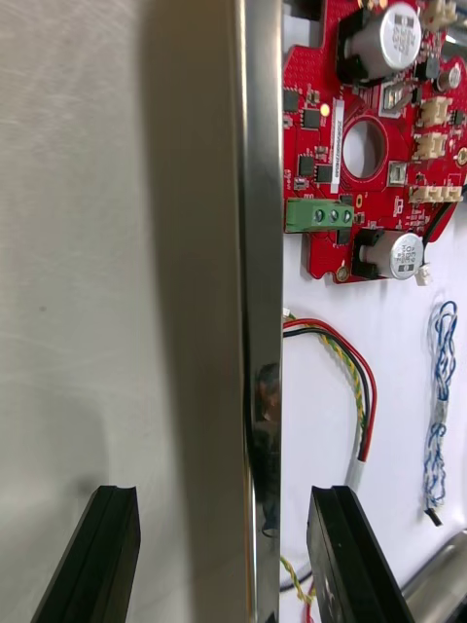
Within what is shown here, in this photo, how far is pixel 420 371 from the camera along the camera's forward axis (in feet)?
0.694

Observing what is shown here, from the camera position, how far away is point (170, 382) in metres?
0.114

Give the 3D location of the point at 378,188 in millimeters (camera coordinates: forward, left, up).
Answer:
(150, -60, 48)

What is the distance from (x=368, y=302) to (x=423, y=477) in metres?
0.152

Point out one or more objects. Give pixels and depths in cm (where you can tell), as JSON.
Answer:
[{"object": "round red circuit board", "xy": [362, 147]}, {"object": "bare table", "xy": [106, 243], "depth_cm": 9.4}, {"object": "metal tray", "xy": [261, 214]}]

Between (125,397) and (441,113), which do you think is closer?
(125,397)

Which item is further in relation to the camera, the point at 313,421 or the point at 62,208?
the point at 313,421

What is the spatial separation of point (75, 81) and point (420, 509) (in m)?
0.303

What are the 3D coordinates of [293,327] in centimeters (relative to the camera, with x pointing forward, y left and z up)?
(14.7, -2.6, -0.6)

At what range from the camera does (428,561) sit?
11.33 inches

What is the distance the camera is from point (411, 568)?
0.273m

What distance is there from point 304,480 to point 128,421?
0.336ft

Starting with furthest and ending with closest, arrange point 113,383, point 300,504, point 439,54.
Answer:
point 300,504
point 439,54
point 113,383

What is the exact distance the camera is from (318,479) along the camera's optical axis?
0.592 feet

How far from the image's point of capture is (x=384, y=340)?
0.604 feet

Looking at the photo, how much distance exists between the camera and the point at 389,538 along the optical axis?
239 mm

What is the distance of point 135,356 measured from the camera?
105 mm

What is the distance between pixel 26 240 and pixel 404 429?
21.4 centimetres
